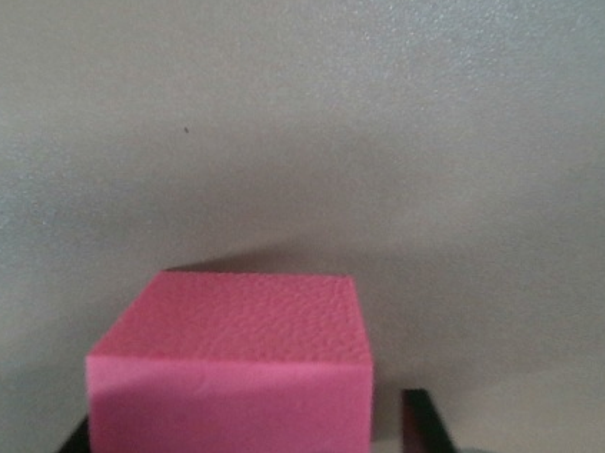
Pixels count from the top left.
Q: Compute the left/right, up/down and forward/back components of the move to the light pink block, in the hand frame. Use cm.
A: 0.5 centimeters left; 2.8 centimeters up; 4.5 centimeters back
